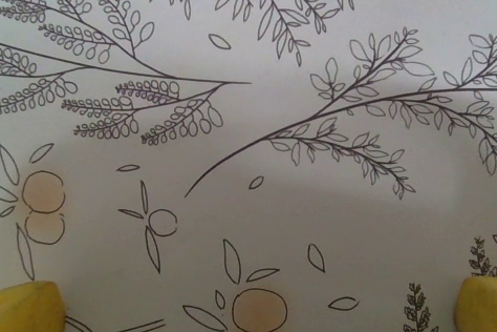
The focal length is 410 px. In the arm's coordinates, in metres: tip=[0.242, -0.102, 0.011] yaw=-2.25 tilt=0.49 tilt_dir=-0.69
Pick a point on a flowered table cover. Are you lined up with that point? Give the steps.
Flowered table cover: at (233, 53)
Spot straight below the gripper: (265, 296)
Offset right in the picture: about -0.006 m
Offset up in the picture: about 0.057 m
Picture right, in the arm's axes = (cos(yaw), sin(yaw)) = (cos(-2.25), sin(-2.25)) = (-0.628, -0.778)
Picture up, in the arm's axes = (-sin(yaw), cos(yaw)) = (0.778, -0.628)
Move = offset right * picture right + offset up * picture up = -0.006 * (-0.628, -0.778) + 0.057 * (0.778, -0.628) = (0.048, -0.031) m
Target = tip + move = (0.242, -0.102) + (0.048, -0.031) = (0.290, -0.133) m
Distance to move = sqrt(0.048^2 + (-0.031)^2) = 0.057 m
Lined up (within 0.02 m)? 0.057 >= 0.02, so no
